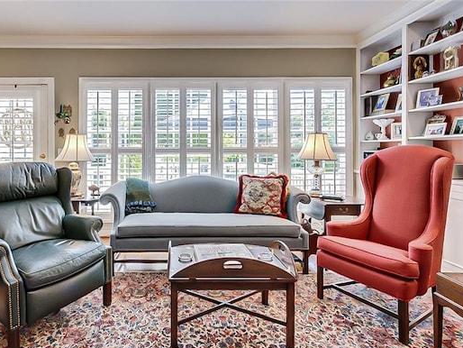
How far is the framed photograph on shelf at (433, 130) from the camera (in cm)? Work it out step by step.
Endpoints: (424, 130), (446, 129)
Actual size ≈ 22.6 cm
Size in the image = √((446 − 424)² + (130 − 129)²) = 22 px
Focal length ≈ 310 px
Depth = focal length × actual size / size in the image = 310 × 22.6 / 22 = 318.5 cm
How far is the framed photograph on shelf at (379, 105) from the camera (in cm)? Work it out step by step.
Endpoints: (385, 93), (378, 114)
Actual size ≈ 27.3 cm
Size in the image = √((385 − 378)² + (114 − 93)²) = 22 px
Depth = focal length × actual size / size in the image = 310 × 27.3 / 22 = 384.7 cm
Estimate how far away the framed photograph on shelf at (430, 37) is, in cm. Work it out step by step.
Endpoints: (439, 29), (423, 46)
Actual size ≈ 23.5 cm
Size in the image = √((439 − 423)² + (46 − 29)²) = 23 px
Depth = focal length × actual size / size in the image = 310 × 23.5 / 23 = 316.7 cm
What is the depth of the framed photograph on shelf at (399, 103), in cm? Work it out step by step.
Endpoints: (399, 93), (398, 111)
Actual size ≈ 21.0 cm
Size in the image = √((399 − 398)² + (111 − 93)²) = 18 px
Depth = focal length × actual size / size in the image = 310 × 21.0 / 18 = 361.7 cm
